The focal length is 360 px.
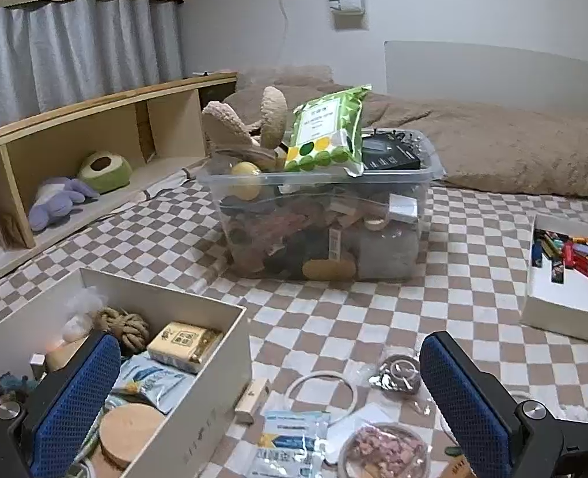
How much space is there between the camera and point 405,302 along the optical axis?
52.0 centimetres

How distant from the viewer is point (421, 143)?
1.880 ft

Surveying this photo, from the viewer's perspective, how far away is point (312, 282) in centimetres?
59.6

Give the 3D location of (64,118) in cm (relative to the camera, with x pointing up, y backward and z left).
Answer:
(28.1, -67.2, 53.3)

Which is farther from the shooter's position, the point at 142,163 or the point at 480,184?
the point at 142,163

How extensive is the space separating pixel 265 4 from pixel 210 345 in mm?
1319

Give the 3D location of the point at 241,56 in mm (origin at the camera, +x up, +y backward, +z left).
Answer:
(757, -1323, 211)

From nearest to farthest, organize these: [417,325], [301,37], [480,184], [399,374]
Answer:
[399,374], [417,325], [480,184], [301,37]

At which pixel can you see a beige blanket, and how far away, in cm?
(557, 152), 72.7 cm

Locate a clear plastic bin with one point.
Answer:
(326, 216)

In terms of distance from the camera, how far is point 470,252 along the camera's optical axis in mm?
614

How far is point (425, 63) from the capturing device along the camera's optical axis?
3.497 ft

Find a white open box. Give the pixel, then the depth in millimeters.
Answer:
(182,435), 248 millimeters

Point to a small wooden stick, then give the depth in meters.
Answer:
(253,401), 0.352 meters

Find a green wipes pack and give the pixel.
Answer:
(326,132)

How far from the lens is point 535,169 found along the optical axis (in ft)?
2.503

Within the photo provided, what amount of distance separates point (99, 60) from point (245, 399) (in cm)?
123.1

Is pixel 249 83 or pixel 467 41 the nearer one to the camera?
pixel 467 41

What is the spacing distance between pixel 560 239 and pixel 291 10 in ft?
3.879

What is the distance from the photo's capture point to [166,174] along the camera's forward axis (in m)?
1.055

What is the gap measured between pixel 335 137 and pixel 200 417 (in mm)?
383

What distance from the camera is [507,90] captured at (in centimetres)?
98.2

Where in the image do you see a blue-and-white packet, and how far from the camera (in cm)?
(290, 452), 30.0 cm
